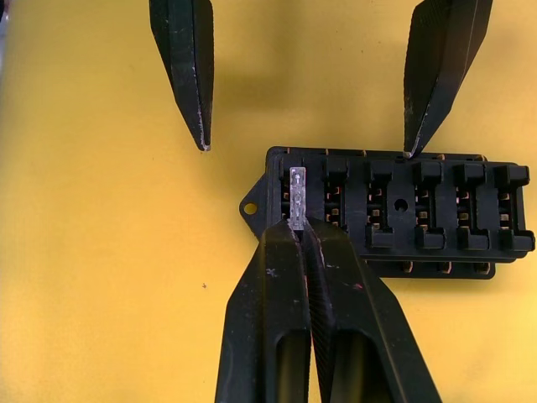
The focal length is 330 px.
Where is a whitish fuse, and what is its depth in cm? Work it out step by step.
Location: (297, 196)
Endpoints: (297, 167), (297, 229)
Apparent span = 229 - 167 = 62 px
Real span ≈ 2.0 cm
Distance from the camera = focal length · real span / apparent span = 330 · 2.0 / 62 = 10.6 cm
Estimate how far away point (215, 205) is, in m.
0.128
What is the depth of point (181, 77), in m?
0.095
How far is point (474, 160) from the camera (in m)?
0.116
